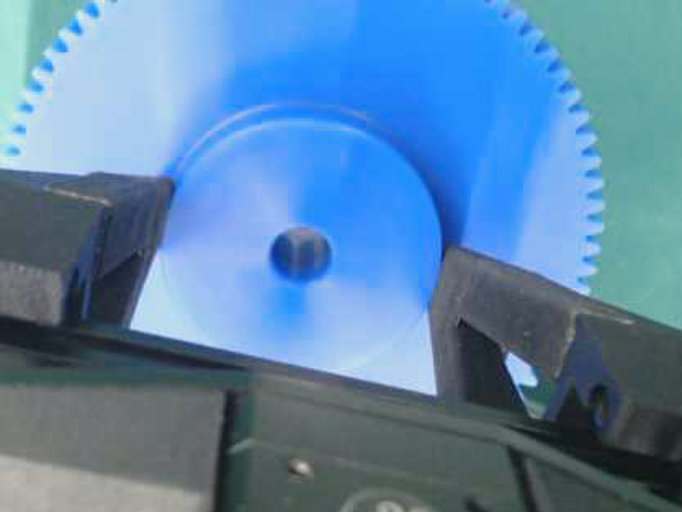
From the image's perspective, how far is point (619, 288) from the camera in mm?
311

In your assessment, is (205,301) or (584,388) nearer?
(584,388)

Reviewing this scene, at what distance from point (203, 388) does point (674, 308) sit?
24.0 centimetres

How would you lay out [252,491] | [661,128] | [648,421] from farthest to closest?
[661,128] > [648,421] > [252,491]

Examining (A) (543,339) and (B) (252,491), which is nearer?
(B) (252,491)

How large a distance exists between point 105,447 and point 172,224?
0.091 meters

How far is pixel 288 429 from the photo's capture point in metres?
0.094

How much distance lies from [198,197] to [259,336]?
26mm

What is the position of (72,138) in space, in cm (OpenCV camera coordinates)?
(-4.5, -2.0, 17.8)

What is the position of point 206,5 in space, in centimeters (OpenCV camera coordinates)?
(-2.2, -4.1, 17.4)

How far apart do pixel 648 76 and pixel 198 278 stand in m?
0.174

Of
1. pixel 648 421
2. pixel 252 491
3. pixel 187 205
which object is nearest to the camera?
pixel 252 491

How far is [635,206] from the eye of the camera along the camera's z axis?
1.012ft

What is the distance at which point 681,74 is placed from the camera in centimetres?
30.4

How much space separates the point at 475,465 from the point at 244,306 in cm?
9.1

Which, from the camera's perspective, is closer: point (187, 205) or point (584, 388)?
point (584, 388)

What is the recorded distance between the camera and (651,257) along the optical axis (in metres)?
0.311

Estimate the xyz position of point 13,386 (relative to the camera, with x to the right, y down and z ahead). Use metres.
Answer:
(-0.030, 0.012, 0.095)

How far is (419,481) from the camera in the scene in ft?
0.298

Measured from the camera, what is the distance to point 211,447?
9.2 centimetres

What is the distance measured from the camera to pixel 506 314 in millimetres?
161

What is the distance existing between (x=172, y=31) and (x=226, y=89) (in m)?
0.013

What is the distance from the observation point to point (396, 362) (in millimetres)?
185
